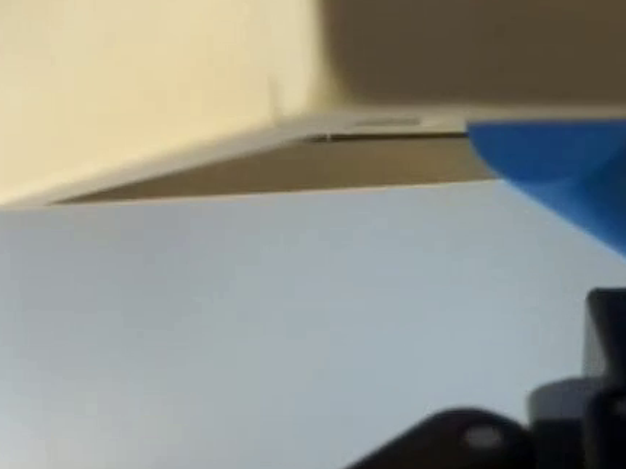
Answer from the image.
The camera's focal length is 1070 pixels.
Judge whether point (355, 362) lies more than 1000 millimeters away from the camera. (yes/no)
no
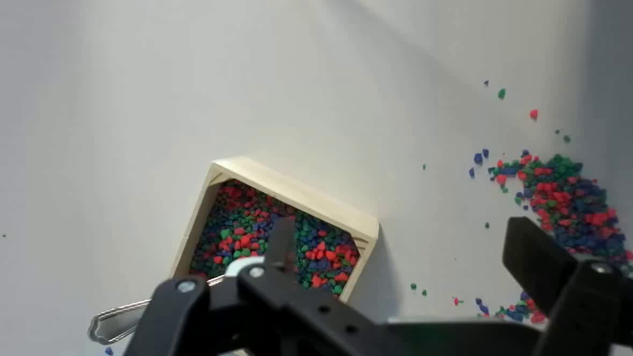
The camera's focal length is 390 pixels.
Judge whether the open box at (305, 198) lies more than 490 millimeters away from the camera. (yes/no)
no
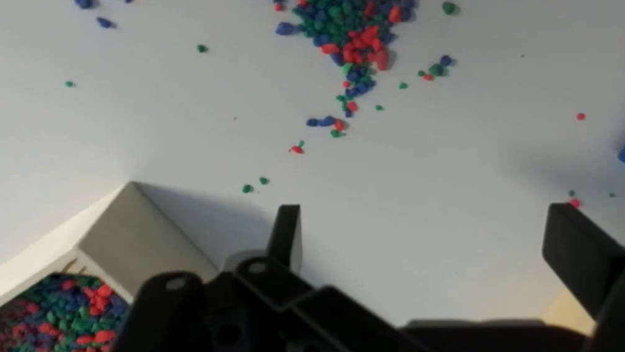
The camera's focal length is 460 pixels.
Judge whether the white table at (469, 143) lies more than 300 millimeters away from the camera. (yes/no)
no
